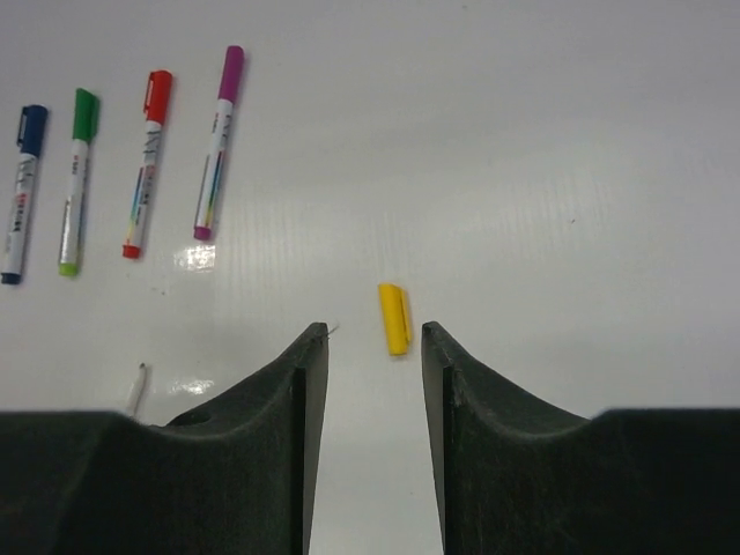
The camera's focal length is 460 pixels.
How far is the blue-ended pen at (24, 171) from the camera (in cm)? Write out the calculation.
Real span ≈ 13.9 cm
Opposite edges: (7, 284), (35, 106)
Span in pixels = sqrt((35 - 7)^2 + (284 - 106)^2) = 180 px
Distance from the camera = focal length * real span / span in pixels = 460 * 13.9 / 180 = 35.5 cm
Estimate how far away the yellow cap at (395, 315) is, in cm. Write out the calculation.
Real span ≈ 4.0 cm
Opposite edges: (391, 284), (402, 354)
Span in pixels = sqrt((402 - 391)^2 + (354 - 284)^2) = 71 px
Distance from the camera = focal length * real span / span in pixels = 460 * 4.0 / 71 = 25.9 cm
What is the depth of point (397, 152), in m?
0.289
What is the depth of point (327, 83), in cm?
30.9
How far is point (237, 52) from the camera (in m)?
0.318
